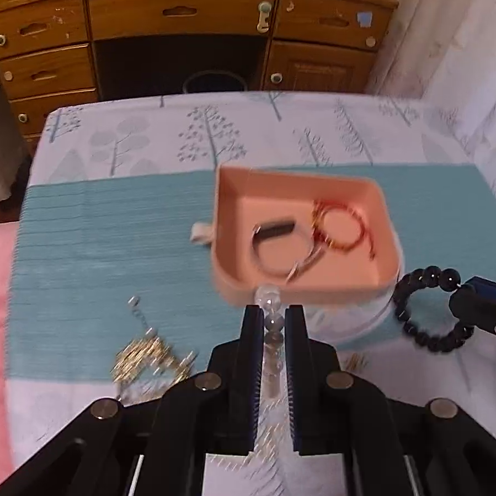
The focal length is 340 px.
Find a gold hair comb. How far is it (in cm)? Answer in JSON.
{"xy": [144, 356], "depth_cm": 26.8}
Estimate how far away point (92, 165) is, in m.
0.38
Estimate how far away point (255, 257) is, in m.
0.33
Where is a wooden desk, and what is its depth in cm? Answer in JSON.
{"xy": [185, 25], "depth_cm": 76.8}
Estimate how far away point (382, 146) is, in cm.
48.1
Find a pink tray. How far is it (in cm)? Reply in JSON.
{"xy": [229, 240], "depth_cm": 34.3}
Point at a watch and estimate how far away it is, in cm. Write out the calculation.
Location: (279, 240)
Endpoints: (255, 226), (306, 269)
Span in the image = √((306 - 255)² + (269 - 226)²) = 67 px
Actual span ≈ 6.7 cm
Distance = focal length × actual span / span in the image = 340 × 6.7 / 67 = 34.0 cm
